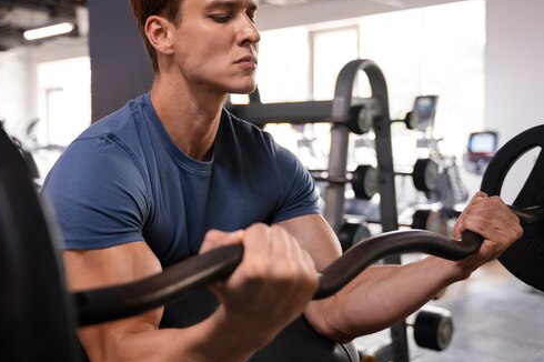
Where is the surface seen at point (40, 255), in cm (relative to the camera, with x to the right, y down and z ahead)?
(-15, 5, 40)

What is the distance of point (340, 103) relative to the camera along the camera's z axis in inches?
111

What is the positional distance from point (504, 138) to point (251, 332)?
706cm

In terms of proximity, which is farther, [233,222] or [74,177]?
[233,222]

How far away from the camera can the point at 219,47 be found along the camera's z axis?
4.21 ft

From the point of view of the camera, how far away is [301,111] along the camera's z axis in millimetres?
2913

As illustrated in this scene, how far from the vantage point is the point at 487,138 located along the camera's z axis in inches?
253

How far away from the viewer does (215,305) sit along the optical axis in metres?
1.15

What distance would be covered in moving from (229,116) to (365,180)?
168 centimetres

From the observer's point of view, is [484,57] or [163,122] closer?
[163,122]

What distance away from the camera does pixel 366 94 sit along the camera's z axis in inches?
348

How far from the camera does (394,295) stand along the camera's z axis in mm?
1238

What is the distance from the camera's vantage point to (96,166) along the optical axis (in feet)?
3.51

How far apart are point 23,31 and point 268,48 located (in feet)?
12.5

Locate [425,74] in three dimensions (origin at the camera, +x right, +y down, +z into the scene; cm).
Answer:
(196, -135, 823)

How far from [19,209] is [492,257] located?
89 cm

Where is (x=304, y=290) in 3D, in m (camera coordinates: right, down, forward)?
(0.03, 0.11, 0.63)

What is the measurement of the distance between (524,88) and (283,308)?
709 cm

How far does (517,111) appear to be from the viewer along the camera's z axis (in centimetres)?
714

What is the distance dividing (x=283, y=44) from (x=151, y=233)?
8.67 metres

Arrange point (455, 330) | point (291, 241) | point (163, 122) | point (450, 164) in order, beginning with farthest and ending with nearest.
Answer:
1. point (450, 164)
2. point (455, 330)
3. point (163, 122)
4. point (291, 241)

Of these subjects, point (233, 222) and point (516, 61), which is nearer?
point (233, 222)

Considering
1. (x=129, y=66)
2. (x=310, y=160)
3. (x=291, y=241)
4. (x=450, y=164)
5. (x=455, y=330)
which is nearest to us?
(x=291, y=241)
